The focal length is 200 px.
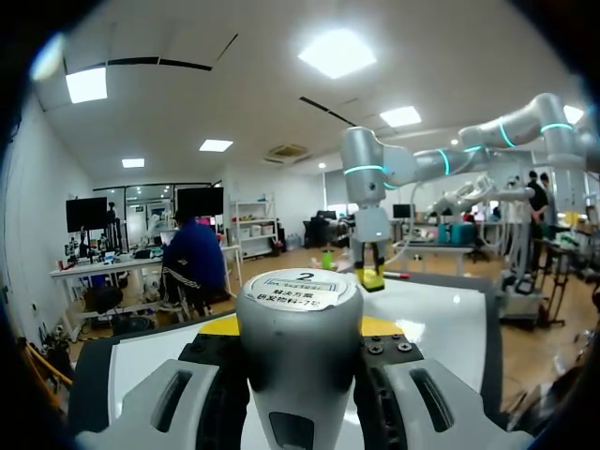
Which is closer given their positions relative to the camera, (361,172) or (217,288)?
(361,172)

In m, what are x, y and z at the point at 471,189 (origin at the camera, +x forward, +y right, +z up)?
(1.772, 2.050, 0.524)

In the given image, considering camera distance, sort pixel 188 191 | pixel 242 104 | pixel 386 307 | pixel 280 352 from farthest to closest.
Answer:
pixel 242 104 > pixel 188 191 > pixel 386 307 > pixel 280 352

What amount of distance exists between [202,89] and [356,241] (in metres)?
2.57

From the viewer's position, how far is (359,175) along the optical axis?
1.423 feet

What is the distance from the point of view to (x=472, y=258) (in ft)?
9.73

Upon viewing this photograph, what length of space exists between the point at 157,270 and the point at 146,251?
5.339 feet

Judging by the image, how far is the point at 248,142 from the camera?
3.64 m

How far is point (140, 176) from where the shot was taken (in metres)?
4.11

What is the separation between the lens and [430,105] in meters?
2.14

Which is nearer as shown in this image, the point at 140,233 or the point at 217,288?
the point at 217,288

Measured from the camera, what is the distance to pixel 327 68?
5.107ft

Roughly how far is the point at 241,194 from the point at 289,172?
64.31 inches

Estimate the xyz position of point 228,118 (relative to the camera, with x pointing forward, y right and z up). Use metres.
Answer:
(2.591, -1.207, 1.791)

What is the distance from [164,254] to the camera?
4.705 ft

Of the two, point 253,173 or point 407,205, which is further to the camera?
point 253,173

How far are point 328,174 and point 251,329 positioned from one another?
6365 mm

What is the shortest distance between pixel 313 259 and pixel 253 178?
3.25m

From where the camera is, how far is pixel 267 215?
17.641 feet

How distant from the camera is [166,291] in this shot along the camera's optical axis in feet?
4.86

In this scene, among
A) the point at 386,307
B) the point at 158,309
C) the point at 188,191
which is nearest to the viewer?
the point at 386,307

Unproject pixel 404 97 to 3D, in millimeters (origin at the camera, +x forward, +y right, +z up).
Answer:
(2078, 1418, 1928)

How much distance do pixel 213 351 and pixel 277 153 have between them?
16.040 feet
